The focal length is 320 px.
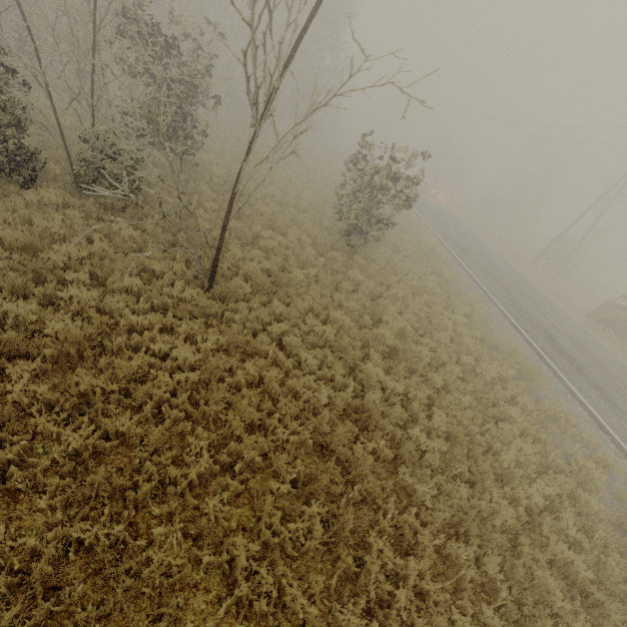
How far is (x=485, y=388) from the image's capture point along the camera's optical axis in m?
9.34

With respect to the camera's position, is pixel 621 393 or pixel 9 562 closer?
pixel 9 562

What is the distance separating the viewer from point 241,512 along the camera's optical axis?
5013 mm

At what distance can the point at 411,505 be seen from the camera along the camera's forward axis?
245 inches

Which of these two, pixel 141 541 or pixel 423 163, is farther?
pixel 423 163

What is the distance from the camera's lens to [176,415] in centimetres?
566

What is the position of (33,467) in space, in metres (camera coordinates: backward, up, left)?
(-4.47, -2.16, 3.93)

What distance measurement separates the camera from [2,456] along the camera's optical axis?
4.18 meters

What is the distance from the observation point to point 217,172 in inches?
617

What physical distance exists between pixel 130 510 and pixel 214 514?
1139 mm

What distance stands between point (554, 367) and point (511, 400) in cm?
438

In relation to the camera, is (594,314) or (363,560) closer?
(363,560)

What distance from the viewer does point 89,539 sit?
3759 millimetres

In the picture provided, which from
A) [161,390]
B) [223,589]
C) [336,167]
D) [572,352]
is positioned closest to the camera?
[223,589]

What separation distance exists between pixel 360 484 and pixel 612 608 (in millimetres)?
4676

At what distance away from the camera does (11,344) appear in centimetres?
536

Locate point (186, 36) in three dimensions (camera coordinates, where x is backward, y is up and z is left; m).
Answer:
(-12.38, 10.76, 4.95)

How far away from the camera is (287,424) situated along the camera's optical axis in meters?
6.32

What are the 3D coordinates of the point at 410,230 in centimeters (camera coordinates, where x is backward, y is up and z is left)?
(-2119, 553, -644)

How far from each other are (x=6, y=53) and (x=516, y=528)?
50.4 feet

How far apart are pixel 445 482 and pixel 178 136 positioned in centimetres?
1453

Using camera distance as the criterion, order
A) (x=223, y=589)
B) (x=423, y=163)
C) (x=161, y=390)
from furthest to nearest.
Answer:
1. (x=423, y=163)
2. (x=161, y=390)
3. (x=223, y=589)

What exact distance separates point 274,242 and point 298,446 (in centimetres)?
755
